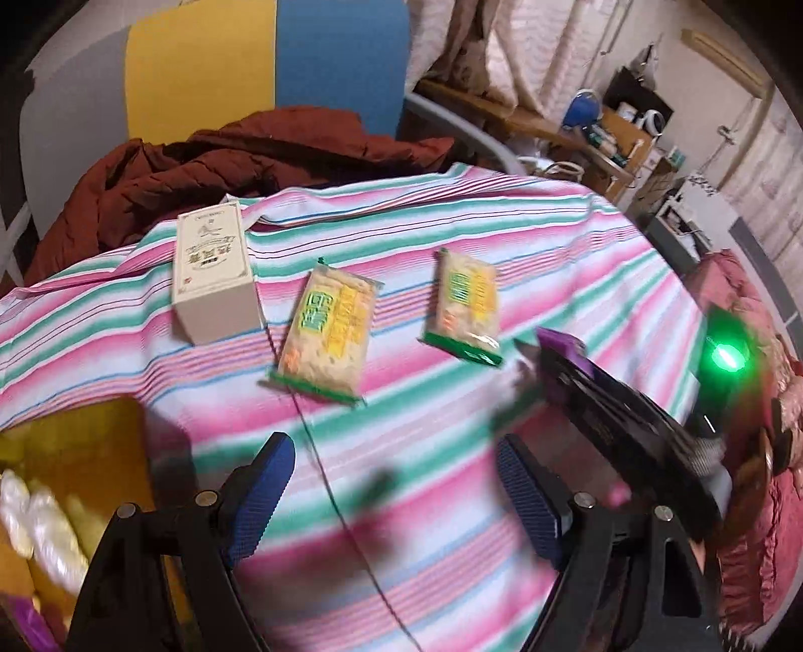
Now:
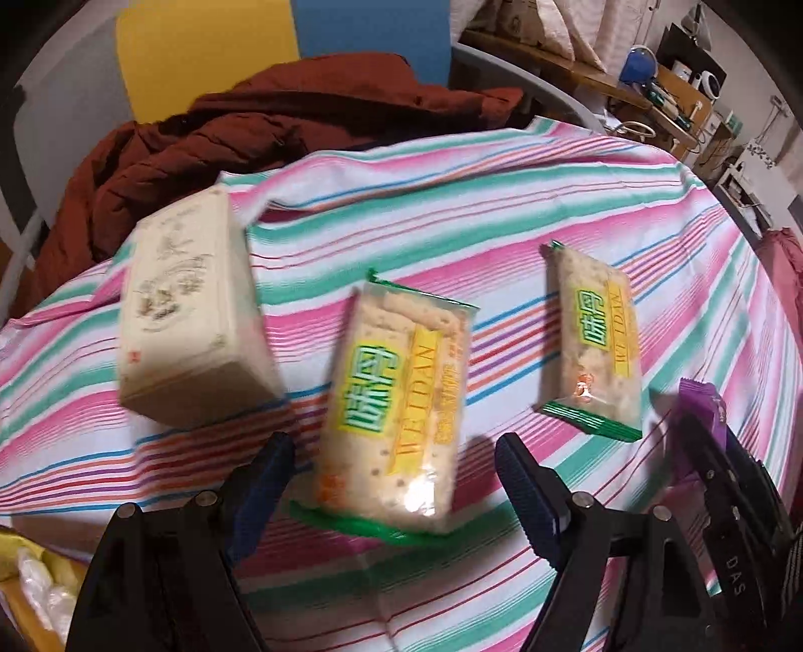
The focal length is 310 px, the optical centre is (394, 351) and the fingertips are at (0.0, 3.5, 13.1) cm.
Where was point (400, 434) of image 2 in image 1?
[332, 334]
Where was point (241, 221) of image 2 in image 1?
[242, 227]
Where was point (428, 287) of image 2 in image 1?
[353, 272]
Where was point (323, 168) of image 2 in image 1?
[293, 199]
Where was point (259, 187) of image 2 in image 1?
[252, 207]
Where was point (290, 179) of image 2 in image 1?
[272, 204]
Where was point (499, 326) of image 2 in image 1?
[397, 295]
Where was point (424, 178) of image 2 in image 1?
[358, 209]
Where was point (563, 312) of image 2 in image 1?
[440, 286]
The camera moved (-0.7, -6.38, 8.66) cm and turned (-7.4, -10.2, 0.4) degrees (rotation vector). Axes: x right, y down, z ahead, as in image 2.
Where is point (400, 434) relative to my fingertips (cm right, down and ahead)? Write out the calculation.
In image 1: (332, 334)
Lens distortion: small
With the camera's turn undone = (332, 334) rotated by (7.4, 10.2, -0.4) degrees = (387, 294)
Parallax in y = 294 - 434 = -140 px
Pixels from centre = 294 - 351 = -57 px
Depth = (focal length × move down - pixels from centre × move ahead) / parallax = (310 × (-6.38) - (-57) × 8.66) / (-140) = (-1977.8 - (-493.62)) / (-140) = -1484.18 / (-140) = 10.6 cm
Right of the camera = (x - centre x) × depth / focal length = (400 - 394) × 10.6 / 310 = 0.2 cm
Down from the camera = (y - centre y) × depth / focal length = (434 - 351) × 10.6 / 310 = 2.8 cm
From the fingertips = (right, down, depth) - fingertips = (0.2, 2.8, 10.6) - (0.0, 3.5, 13.1) = (0.2, -0.7, -2.5) cm
Is that point where the fingertips would close? maybe
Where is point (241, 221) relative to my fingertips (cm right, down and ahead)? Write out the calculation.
In image 1: (242, 227)
Lens distortion: too large to triangulate
Depth ≈ 14.5 cm
Right of the camera ≈ -8.4 cm
Down from the camera ≈ -7.1 cm
From the fingertips = (right, down, depth) - fingertips = (-8.4, -7.1, 14.5) - (0.0, 3.5, 13.1) = (-8.4, -10.6, 1.4) cm
Is that point where the fingertips would close? no
